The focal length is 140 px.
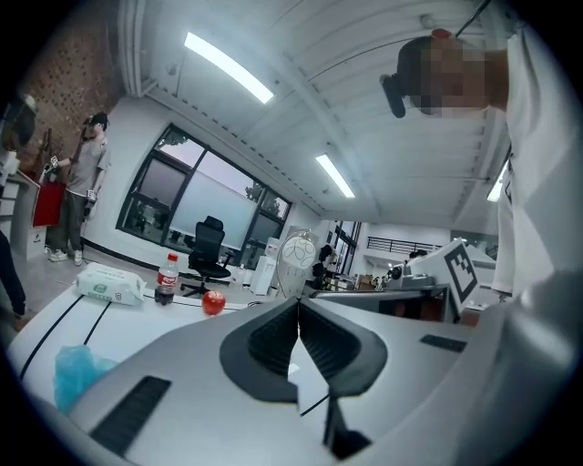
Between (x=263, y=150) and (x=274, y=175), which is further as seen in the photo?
(x=274, y=175)

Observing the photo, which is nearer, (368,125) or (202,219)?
(368,125)

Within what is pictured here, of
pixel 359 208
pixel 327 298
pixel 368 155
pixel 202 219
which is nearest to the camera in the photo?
pixel 327 298

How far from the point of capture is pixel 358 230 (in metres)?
5.38

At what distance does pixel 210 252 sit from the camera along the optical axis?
1.96m

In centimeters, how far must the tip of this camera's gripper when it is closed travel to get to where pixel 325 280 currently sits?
460.4

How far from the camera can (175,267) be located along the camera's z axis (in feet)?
1.10

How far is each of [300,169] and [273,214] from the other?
138.9 cm

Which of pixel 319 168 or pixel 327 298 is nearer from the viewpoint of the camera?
pixel 327 298

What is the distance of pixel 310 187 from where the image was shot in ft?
11.57

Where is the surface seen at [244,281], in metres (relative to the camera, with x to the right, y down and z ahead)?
(-1.125, 1.111, 2.933)

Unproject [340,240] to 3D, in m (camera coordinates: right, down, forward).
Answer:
(1.697, 0.296, 4.962)

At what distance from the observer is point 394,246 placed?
4191 millimetres

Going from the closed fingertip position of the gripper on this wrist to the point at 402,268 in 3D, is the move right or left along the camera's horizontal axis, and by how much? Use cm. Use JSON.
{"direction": "right", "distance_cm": 13.0}

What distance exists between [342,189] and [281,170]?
5.259ft

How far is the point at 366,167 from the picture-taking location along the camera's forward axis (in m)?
2.12

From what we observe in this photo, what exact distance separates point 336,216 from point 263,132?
3.16 metres

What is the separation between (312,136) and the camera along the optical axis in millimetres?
1932

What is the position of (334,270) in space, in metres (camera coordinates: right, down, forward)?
(1.512, 1.427, 4.964)

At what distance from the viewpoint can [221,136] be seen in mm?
2175

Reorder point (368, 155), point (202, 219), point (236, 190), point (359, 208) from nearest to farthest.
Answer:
1. point (368, 155)
2. point (202, 219)
3. point (236, 190)
4. point (359, 208)

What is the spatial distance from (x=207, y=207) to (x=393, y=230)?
5753 mm

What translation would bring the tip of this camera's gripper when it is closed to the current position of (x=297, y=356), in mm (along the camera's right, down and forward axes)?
(1, 308, 213)

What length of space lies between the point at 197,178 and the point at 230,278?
2.13 m

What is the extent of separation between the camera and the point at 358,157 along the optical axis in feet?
6.56

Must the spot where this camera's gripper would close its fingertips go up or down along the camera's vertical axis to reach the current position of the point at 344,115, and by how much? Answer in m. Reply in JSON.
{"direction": "up", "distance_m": 1.551}

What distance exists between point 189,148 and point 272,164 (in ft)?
5.99
